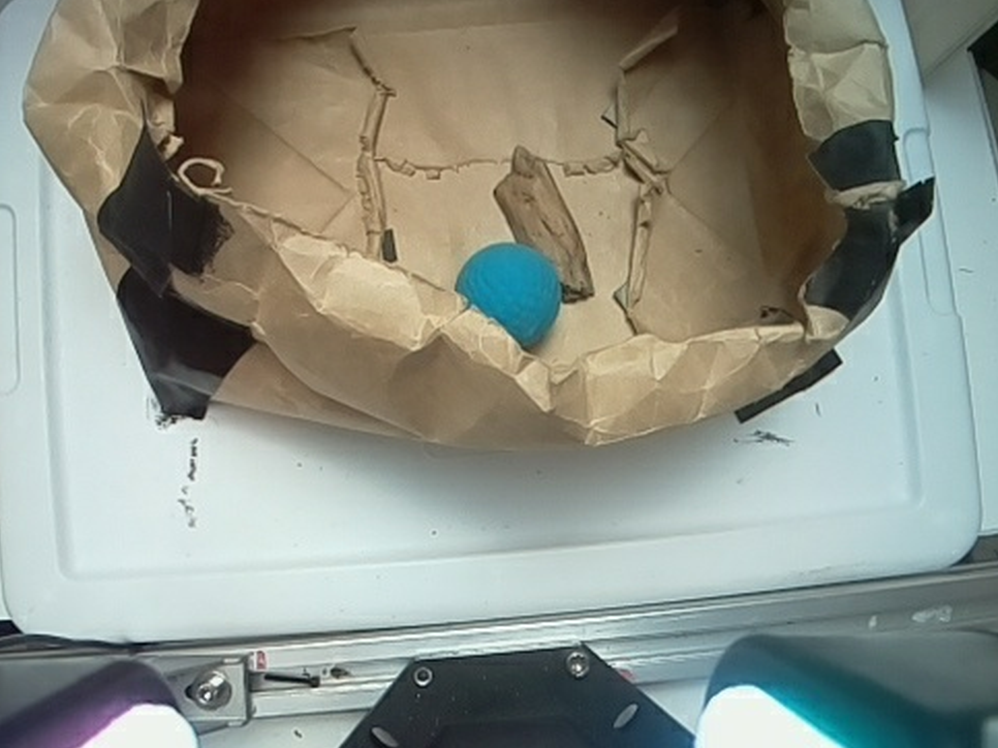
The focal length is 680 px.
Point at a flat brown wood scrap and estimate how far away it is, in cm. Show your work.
Position in the image: (540, 224)
Endpoints: (511, 161), (577, 299)
Size in the image = sqrt((577 - 511)**2 + (299 - 161)**2) = 153 px
Physical size ~ 6.7 cm
Distance from the camera = focal length * physical size / size in the image = 680 * 6.7 / 153 = 29.8 cm
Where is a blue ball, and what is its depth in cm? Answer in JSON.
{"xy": [509, 290], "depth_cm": 25.4}
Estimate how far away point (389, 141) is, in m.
0.292
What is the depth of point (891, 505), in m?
0.282
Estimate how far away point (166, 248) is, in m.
0.192
